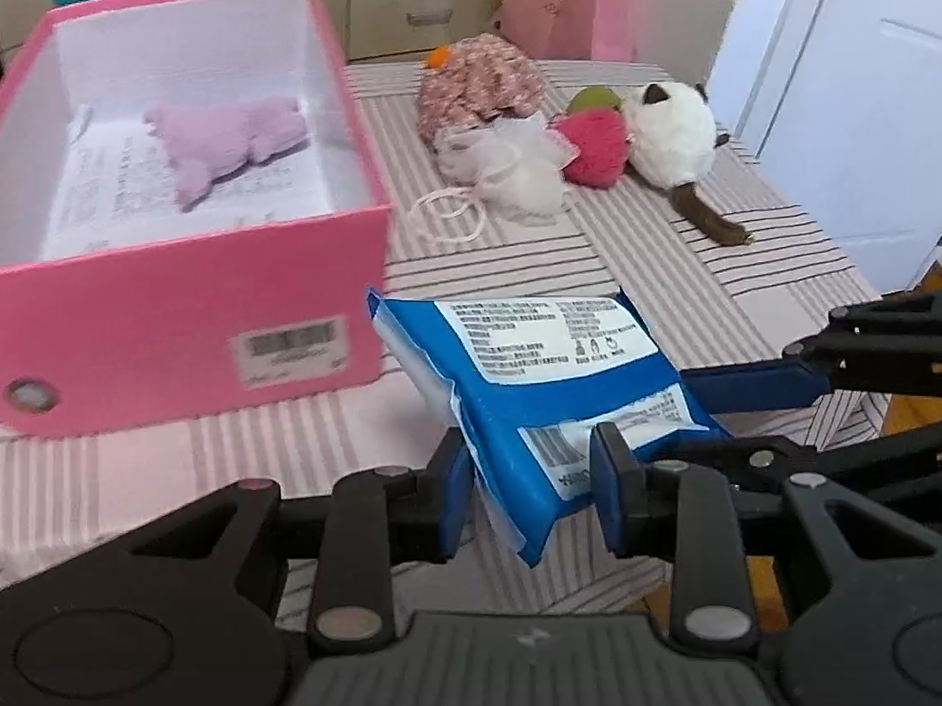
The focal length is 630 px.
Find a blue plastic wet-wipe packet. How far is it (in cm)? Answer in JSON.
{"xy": [539, 391], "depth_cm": 17.6}
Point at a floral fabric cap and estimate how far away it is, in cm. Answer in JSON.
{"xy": [480, 84], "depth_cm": 44.5}
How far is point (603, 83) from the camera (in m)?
0.586
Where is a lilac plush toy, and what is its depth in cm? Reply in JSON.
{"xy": [228, 143], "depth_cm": 37.5}
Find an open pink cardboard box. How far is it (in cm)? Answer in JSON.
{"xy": [186, 332], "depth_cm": 22.6}
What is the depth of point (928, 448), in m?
0.139
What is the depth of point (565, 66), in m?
0.595
